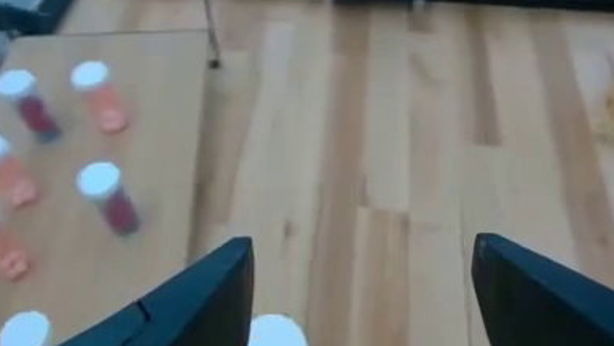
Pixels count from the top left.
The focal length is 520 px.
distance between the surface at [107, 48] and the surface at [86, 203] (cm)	17.9
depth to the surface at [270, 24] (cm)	59.4
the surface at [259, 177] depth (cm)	47.0
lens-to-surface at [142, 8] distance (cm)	61.0
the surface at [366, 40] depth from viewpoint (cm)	57.5
